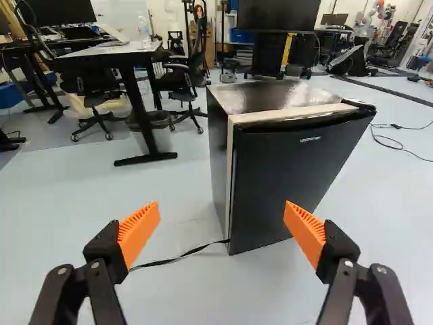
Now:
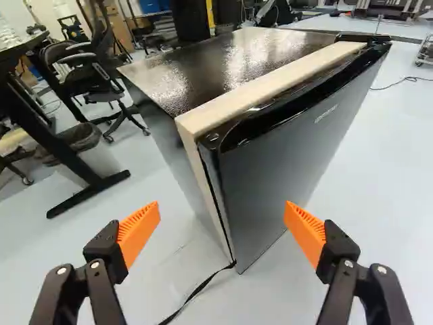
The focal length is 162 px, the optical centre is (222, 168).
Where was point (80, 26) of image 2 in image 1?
[181, 40]
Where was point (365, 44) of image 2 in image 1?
[357, 108]
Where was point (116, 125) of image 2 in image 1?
[180, 119]
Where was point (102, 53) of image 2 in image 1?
[193, 68]
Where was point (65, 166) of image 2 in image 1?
[141, 134]
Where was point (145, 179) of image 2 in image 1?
[186, 164]
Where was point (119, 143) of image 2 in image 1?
[177, 133]
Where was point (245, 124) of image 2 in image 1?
[258, 127]
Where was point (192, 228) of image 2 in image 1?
[207, 210]
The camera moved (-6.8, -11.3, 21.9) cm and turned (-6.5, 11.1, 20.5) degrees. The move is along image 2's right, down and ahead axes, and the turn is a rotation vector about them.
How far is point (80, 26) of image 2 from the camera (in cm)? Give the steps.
Same point in image 1: (181, 40)
Lens distortion: too large to triangulate
Depth by eye ≈ 230.9 cm
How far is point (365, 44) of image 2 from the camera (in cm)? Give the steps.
Same point in image 1: (357, 108)
Lens distortion: too large to triangulate
Depth by eye ≈ 32.2 cm
